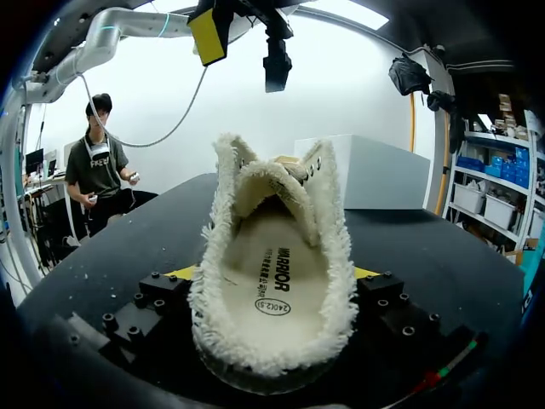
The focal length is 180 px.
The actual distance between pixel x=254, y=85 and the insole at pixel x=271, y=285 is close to 1.58 metres.
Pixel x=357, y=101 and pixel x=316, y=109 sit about 0.40 metres from each other.
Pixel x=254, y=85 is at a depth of 1.28 metres.
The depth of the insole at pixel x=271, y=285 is 0.09 metres.
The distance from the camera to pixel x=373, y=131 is 1.35 metres.
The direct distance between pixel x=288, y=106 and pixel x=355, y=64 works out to 0.81 metres.
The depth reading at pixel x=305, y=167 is 0.16 metres.
